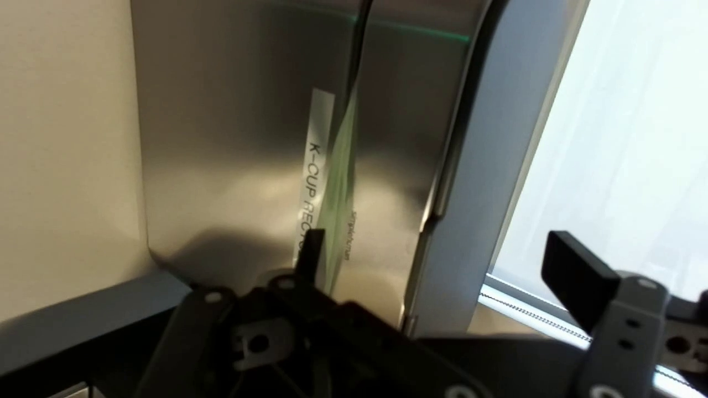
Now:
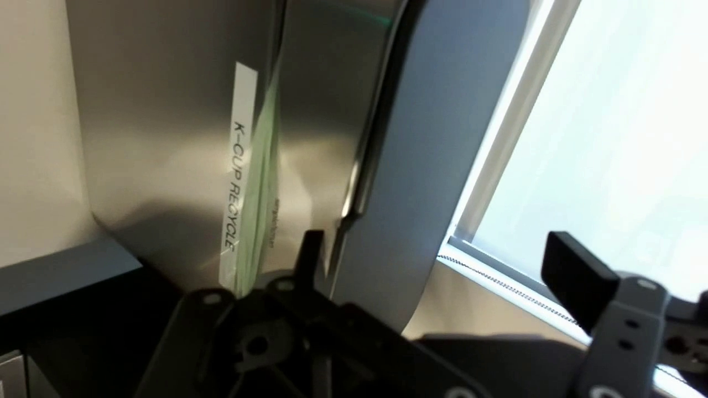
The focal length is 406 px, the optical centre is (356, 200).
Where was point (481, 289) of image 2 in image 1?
[506, 319]
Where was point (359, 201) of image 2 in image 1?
[439, 202]
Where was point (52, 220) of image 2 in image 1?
[110, 257]
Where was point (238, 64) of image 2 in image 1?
[314, 89]
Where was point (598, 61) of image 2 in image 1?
[598, 90]
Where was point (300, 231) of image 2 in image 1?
[377, 239]
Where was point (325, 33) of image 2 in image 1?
[404, 56]
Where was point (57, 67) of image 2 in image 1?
[125, 111]
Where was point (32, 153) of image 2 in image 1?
[99, 192]
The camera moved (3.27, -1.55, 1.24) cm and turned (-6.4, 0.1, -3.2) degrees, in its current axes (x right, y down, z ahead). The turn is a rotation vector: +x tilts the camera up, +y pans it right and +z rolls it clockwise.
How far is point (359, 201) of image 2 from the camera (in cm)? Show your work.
Same point in image 1: (439, 202)
Lens distortion: small
Corrected for the turn = (439, 202) rotated by (6.4, -0.1, 3.2) degrees = (440, 161)
Parallax in x = 440 - 359 = 81 px
Pixels from centre = 440 - 356 = 84 px
Depth = (focal length * move right - pixels from centre * move ahead) / parallax = (406 * 3.27 - 84 * 1.24) / 81 = (1327.62 - 104.16) / 81 = 1223.46 / 81 = 15.1 cm
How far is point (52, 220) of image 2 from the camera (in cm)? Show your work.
Same point in image 1: (110, 257)
Lens distortion: small
Corrected for the turn = (110, 257) rotated by (6.4, -0.1, 3.2) degrees = (109, 198)
Parallax in x = 109 - 52 = 57 px
Pixels from centre = 109 - 356 = -247 px
Depth = (focal length * move right - pixels from centre * move ahead) / parallax = (406 * 3.27 - (-247) * 1.24) / 57 = (1327.62 - (-306.28)) / 57 = 1633.9 / 57 = 28.7 cm
